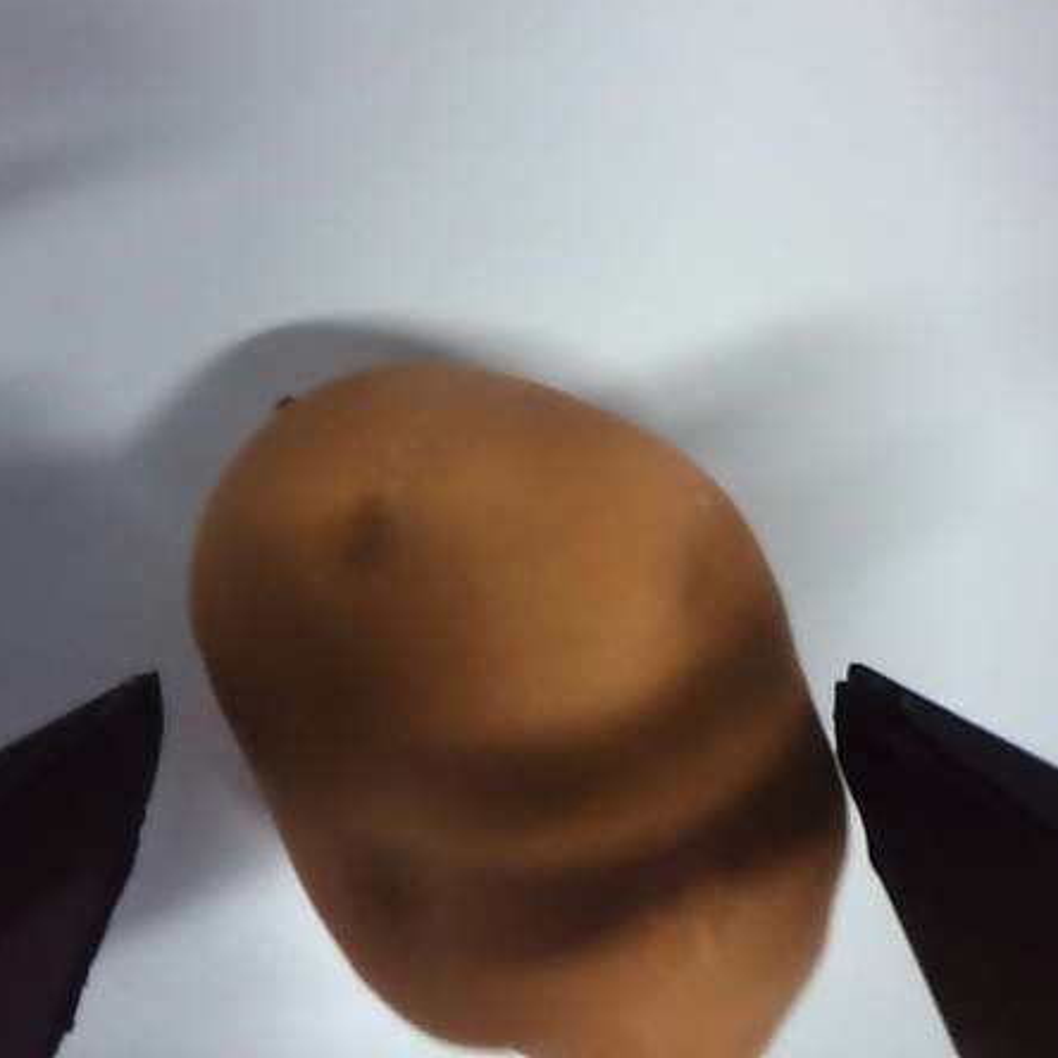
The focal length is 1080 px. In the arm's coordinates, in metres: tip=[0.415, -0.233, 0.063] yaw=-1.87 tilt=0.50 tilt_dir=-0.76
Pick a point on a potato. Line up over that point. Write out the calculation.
Potato: pixel (511, 716)
Where the gripper would land: (503, 706)
Error right in the picture ≈ -0.003 m
Error up in the picture ≈ 0.001 m
Picture right, in the arm's axes = (cos(yaw), sin(yaw)) = (cos(-1.87), sin(-1.87)) = (-0.295, -0.956)
Picture up, in the arm's axes = (-sin(yaw), cos(yaw)) = (0.956, -0.295)
Move = error right × picture right + error up × picture up = -0.003 × (-0.295, -0.956) + 0.001 × (0.956, -0.295) = (0.002, 0.003) m
New position = tip + move = (0.415, -0.233) + (0.002, 0.003) = (0.417, -0.230) m
Distance to move = √(0.002² + 0.003²) = 0.004 m
Lined up before moving (within 0.02 m)? 0.004 < 0.02, so yes
